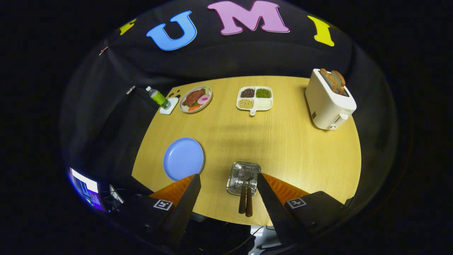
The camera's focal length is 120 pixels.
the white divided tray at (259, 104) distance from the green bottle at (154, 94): 57.9cm.
